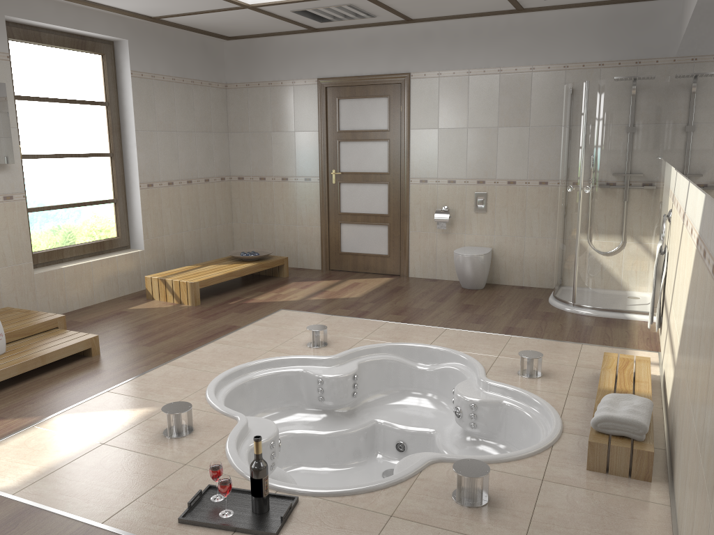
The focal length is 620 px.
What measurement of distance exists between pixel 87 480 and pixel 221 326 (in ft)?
7.61

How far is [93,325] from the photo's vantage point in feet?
16.4

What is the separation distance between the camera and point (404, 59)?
6315mm

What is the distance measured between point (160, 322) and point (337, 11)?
327cm

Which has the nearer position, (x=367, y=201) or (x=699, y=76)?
(x=699, y=76)

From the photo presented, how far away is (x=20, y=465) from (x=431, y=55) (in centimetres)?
508

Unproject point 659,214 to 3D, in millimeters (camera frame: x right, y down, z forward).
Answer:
(2357, -411, 4822)

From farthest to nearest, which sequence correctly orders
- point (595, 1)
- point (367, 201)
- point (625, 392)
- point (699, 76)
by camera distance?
point (367, 201) > point (595, 1) > point (625, 392) > point (699, 76)

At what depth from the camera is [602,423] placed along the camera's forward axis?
2741 millimetres

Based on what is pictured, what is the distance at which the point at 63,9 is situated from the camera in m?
5.17

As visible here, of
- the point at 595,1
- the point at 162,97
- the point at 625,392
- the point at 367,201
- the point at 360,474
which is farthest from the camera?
the point at 367,201

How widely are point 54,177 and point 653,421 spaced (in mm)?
5001

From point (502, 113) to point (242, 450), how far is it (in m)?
4.30

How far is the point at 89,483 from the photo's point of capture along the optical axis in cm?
266

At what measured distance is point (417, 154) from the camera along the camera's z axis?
644cm

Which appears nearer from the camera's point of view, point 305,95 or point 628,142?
point 628,142

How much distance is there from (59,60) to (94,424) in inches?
142

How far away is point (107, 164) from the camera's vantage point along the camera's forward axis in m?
5.95

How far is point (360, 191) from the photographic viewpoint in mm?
6811

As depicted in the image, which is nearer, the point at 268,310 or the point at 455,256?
the point at 268,310

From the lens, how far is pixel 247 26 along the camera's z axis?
6219 millimetres

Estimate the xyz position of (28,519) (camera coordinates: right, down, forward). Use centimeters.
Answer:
(-128, 98, 240)

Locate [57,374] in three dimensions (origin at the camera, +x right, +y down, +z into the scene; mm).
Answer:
(-1908, 682, 3939)
